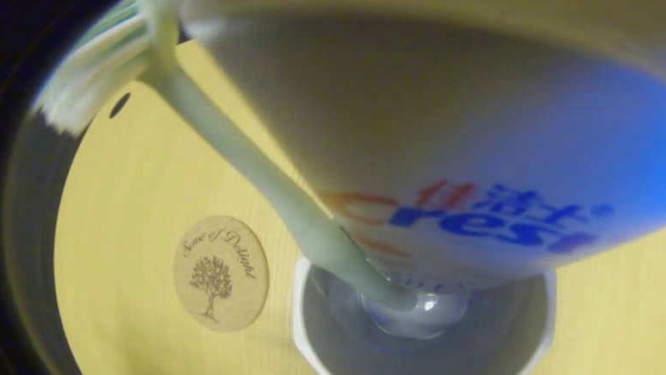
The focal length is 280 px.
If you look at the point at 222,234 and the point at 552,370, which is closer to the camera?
the point at 552,370

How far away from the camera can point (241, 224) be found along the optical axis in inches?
7.63

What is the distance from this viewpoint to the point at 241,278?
18.0 cm

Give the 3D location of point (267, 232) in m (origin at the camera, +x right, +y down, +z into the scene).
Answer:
(-0.047, 0.033, 0.189)

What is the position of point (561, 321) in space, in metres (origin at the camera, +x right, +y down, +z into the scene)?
(0.142, 0.096, 0.111)

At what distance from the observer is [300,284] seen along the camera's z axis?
0.082 meters

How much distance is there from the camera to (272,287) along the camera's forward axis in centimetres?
17.4

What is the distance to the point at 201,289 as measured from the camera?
0.609 feet

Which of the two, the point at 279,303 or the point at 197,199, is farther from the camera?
the point at 197,199

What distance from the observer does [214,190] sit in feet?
0.703

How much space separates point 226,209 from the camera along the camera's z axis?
0.205 metres

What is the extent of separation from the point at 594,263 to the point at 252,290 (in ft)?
0.793

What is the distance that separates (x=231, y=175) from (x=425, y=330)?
0.622 feet

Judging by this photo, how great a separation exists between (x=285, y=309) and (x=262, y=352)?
0.044 m

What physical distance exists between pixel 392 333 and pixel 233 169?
18.0cm

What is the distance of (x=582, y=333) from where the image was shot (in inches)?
3.95

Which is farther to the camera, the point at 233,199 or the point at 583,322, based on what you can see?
the point at 233,199
